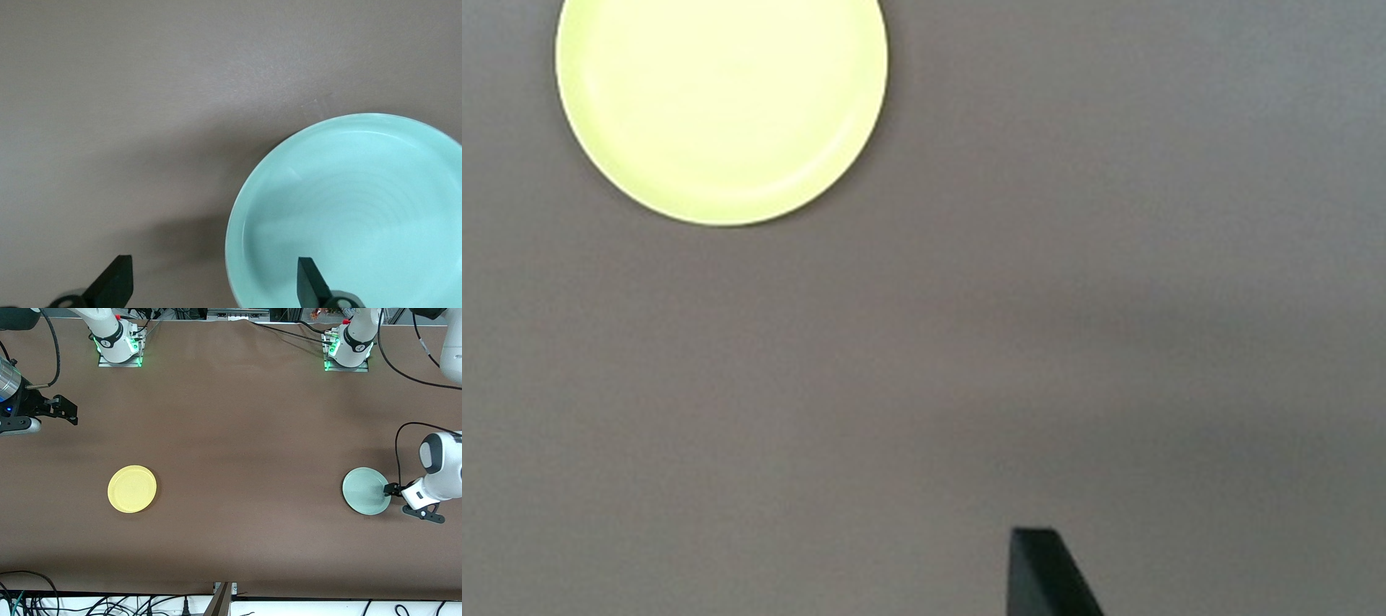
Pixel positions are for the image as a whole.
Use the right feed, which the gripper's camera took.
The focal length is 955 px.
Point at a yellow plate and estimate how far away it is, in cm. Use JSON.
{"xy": [721, 60], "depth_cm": 53.8}
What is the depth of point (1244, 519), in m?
0.565
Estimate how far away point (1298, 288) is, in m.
0.548
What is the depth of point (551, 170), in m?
0.554
